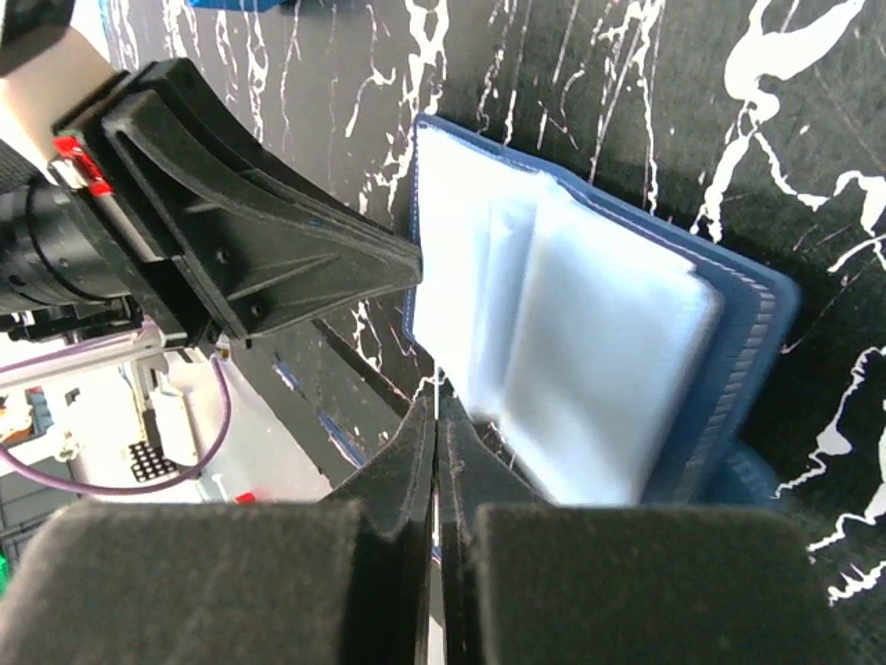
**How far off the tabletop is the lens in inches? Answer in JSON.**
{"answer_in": 5.7}

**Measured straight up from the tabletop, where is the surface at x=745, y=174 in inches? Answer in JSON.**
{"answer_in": 0.0}

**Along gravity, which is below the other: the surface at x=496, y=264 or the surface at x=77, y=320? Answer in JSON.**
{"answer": "surface at x=496, y=264"}

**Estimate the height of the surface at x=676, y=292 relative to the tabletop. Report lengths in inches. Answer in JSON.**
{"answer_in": 1.5}

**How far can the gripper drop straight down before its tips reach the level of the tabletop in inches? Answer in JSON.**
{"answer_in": 2.5}

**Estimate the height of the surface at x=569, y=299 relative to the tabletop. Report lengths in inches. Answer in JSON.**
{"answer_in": 1.0}

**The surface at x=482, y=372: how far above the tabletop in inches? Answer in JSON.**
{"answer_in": 0.7}

